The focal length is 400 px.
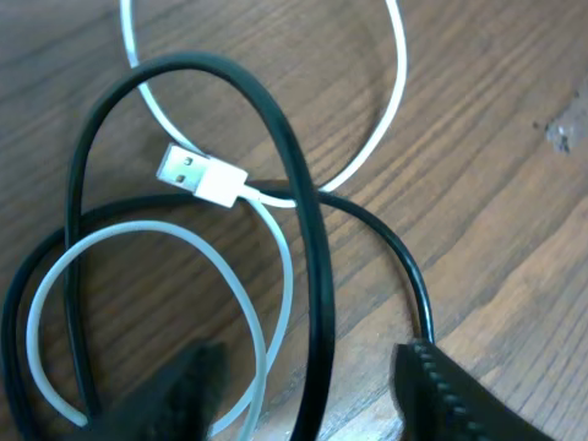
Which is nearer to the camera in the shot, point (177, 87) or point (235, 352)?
point (235, 352)

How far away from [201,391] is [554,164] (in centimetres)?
18.3

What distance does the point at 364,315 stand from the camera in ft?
0.49

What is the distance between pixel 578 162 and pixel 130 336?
0.21 metres

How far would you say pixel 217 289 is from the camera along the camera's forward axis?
0.14m

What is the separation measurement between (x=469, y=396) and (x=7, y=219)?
0.15 meters

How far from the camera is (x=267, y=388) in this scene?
0.454 feet

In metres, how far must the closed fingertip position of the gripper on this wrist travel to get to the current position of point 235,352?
0.05

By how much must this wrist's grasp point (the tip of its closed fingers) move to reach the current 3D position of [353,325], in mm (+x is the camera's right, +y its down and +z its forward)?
(19, 5, 53)

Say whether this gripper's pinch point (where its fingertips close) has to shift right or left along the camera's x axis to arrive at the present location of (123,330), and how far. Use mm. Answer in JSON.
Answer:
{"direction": "left", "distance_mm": 61}

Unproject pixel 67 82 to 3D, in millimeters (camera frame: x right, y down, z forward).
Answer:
(-88, -54, 157)

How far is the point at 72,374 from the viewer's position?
13.2 centimetres

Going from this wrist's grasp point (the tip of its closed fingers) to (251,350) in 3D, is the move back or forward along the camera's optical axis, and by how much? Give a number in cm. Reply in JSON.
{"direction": "forward", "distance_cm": 4.6}

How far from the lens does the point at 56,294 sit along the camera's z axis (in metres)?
0.14

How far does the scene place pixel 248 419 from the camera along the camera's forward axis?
0.13 metres

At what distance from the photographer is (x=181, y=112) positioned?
6.33 inches

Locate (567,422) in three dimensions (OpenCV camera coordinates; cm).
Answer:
(10.7, 7.9, 14.9)

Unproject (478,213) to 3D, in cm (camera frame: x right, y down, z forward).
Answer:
(7.9, -0.3, 16.7)

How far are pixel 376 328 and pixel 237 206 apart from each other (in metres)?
0.07

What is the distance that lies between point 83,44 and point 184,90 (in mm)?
44

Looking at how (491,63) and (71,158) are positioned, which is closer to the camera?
(71,158)

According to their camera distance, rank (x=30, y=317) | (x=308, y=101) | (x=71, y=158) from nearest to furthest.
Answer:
(x=30, y=317), (x=71, y=158), (x=308, y=101)

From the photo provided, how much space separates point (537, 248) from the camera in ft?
0.55

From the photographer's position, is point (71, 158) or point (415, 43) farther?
point (415, 43)

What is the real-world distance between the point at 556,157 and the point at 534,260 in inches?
2.10

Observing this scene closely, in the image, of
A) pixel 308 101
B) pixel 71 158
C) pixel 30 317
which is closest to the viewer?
pixel 30 317

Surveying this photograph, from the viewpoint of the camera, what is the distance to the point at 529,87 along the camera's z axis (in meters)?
0.19
